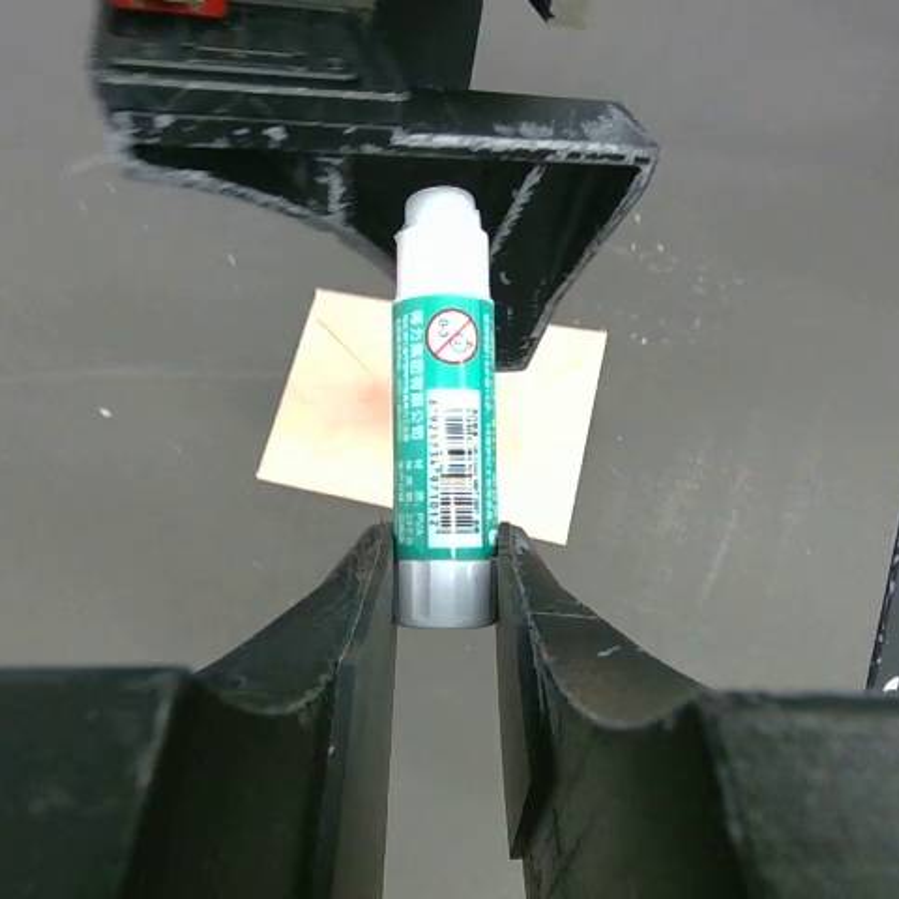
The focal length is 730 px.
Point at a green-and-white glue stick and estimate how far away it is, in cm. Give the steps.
Position in the image: (442, 317)
Endpoints: (445, 188), (445, 626)
Span in the image = 626 - 188 = 438 px
Physical span: about 8.5 cm
Depth = focal length * physical span / span in the image = 730 * 8.5 / 438 = 14.2 cm
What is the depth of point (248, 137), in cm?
11.9
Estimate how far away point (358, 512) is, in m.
0.37
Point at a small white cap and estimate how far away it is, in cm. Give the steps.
Position in the image: (442, 244)
Endpoints: (398, 243), (487, 241)
Span in the image = sqrt((487 - 398)^2 + (243 - 241)^2) = 89 px
Physical span: about 1.8 cm
Depth = focal length * physical span / span in the image = 730 * 1.8 / 89 = 14.8 cm
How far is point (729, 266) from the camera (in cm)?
38.4
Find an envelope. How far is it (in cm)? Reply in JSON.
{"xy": [330, 435], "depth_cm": 38.0}
